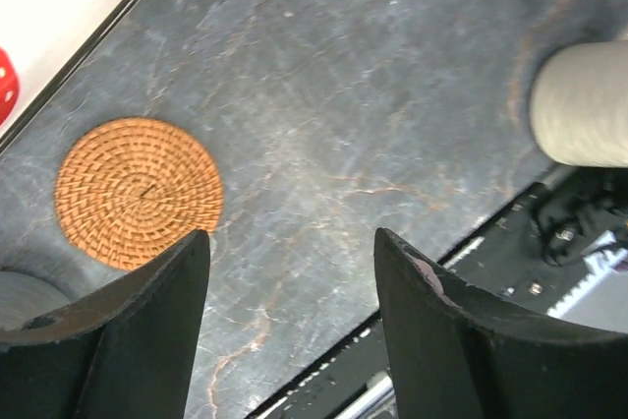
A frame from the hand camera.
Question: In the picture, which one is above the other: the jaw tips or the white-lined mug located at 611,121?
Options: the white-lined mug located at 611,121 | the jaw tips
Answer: the white-lined mug located at 611,121

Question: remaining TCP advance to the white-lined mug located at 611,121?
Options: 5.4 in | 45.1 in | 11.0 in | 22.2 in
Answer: 5.4 in

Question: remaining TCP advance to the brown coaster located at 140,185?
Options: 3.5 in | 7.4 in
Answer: 3.5 in

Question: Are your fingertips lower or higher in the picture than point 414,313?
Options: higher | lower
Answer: higher

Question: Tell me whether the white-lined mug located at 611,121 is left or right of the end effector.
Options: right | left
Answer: right

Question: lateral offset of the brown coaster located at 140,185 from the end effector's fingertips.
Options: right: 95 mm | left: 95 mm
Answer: left: 95 mm

